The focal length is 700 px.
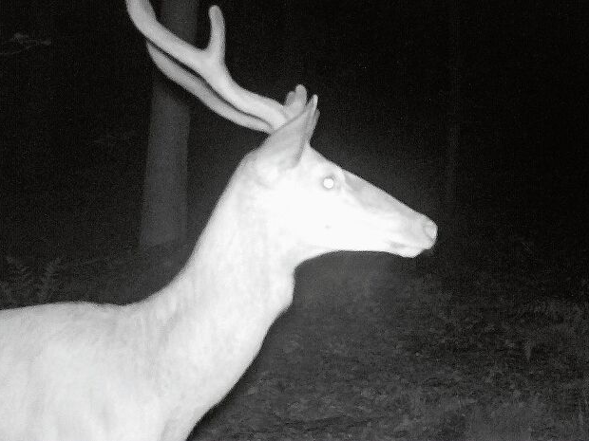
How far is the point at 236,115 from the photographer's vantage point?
2.84 metres

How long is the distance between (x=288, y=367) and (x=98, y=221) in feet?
32.8

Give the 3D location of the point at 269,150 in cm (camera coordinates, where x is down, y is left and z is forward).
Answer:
(-25, 9, 251)

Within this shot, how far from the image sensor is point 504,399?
628 centimetres

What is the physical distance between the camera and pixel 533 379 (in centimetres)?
675

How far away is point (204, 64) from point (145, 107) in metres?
24.1

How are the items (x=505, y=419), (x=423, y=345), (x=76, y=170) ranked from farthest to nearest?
(x=76, y=170), (x=423, y=345), (x=505, y=419)

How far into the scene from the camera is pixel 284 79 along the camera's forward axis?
589 inches

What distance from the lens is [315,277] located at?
9648mm

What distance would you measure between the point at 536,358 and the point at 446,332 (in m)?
1.11

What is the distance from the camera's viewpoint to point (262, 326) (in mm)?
2636

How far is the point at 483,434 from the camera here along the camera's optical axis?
5.47 meters

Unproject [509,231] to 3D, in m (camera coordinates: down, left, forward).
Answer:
(0.23, -4.29, 14.10)

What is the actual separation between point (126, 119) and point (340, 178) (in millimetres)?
24904

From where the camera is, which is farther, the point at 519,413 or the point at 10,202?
the point at 10,202

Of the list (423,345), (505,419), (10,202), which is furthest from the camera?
(10,202)

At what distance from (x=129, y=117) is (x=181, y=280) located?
81.3 ft

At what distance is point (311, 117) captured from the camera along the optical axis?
244 cm

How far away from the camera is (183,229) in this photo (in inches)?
410

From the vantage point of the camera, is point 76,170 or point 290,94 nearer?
point 290,94

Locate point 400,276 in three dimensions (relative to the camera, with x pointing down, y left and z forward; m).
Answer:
(0.79, -1.49, 9.88)

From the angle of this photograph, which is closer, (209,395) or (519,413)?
(209,395)

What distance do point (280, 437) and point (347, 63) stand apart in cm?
1697
